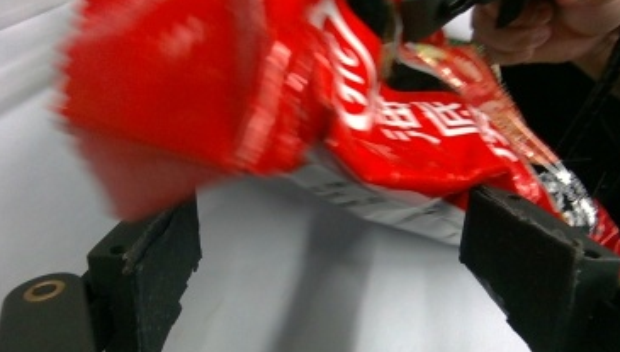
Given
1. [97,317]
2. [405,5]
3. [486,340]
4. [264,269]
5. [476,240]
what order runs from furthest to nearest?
[405,5]
[486,340]
[264,269]
[476,240]
[97,317]

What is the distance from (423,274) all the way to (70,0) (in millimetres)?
179

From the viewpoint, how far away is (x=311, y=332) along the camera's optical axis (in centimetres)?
10.9

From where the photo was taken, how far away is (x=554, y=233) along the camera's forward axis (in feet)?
0.23

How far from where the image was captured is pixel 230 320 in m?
0.10

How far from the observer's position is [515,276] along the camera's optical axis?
0.08 m

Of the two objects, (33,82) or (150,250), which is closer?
(150,250)

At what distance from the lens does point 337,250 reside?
5.16 inches

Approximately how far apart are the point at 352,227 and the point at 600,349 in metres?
0.08

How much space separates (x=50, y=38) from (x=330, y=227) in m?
0.12

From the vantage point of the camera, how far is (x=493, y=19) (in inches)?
9.23

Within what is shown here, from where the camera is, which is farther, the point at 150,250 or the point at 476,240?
the point at 476,240

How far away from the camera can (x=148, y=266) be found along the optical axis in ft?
0.22

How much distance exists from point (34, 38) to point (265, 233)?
110 mm

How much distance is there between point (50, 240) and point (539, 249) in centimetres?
11.4

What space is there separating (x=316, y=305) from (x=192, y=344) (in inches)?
1.54

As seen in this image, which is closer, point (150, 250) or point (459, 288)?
point (150, 250)

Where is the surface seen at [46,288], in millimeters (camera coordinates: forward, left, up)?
(60, 45, -19)

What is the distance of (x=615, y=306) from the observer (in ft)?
0.21

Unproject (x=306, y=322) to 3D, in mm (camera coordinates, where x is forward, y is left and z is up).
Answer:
(111, 1, -44)

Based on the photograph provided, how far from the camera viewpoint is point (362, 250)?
136 mm

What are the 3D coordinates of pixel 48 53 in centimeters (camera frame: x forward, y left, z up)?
(12.8, 9.4, 4.4)

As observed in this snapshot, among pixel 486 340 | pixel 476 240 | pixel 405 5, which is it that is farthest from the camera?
pixel 405 5
